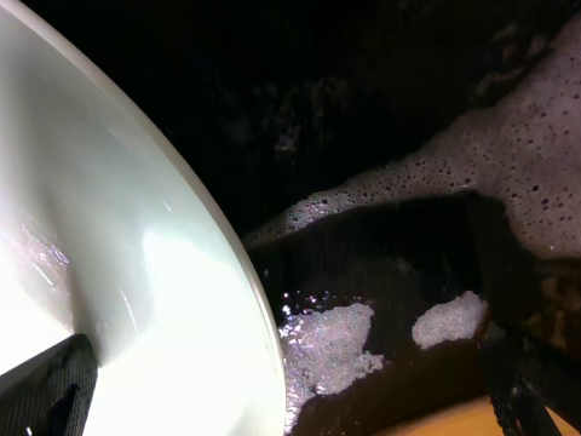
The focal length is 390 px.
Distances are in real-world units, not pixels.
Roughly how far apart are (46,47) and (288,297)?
0.070 metres

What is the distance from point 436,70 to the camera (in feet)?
0.238

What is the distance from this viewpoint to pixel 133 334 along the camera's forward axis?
0.092 metres

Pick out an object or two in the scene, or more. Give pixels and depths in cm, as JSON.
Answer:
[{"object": "sudsy tray floor", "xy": [378, 121], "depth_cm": 7.6}]

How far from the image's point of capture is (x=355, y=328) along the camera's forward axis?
0.101 meters

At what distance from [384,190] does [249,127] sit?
0.101ft

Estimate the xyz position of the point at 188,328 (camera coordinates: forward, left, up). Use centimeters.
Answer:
(9.1, 2.4, -2.6)

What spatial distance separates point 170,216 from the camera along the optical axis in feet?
0.255

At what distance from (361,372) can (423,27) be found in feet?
0.279

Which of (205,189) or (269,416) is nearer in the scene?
(205,189)

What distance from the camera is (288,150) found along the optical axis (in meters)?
0.078

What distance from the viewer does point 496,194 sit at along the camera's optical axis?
0.085 m

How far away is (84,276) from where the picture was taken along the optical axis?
0.086m

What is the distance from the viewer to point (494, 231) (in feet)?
0.292

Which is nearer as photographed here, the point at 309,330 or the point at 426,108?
the point at 426,108

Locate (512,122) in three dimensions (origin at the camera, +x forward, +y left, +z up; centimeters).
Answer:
(7.8, -4.3, 1.9)

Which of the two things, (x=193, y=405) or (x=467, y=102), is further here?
(x=193, y=405)
